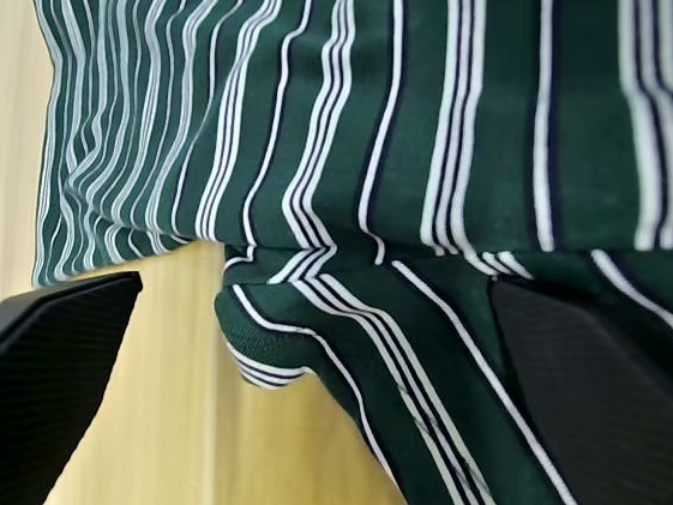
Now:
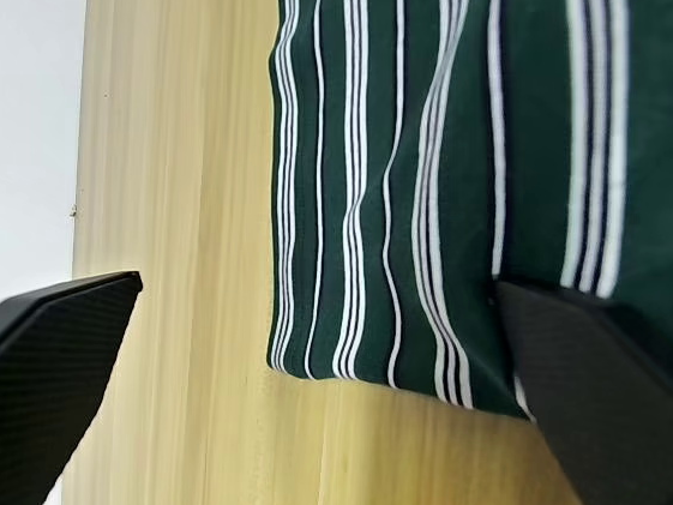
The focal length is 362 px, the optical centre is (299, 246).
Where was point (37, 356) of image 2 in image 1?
on the gripper
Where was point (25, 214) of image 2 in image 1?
out of view
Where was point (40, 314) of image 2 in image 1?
on the gripper
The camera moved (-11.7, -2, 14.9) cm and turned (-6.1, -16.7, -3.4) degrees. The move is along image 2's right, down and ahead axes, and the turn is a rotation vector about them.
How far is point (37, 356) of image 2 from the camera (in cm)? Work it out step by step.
In image 1: it moves with the camera, so can't triangulate
Depth by eye ~ 6.0 cm
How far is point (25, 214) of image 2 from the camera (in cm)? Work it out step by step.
In image 1: out of view, so can't triangulate
Depth by eye ~ 55.1 cm
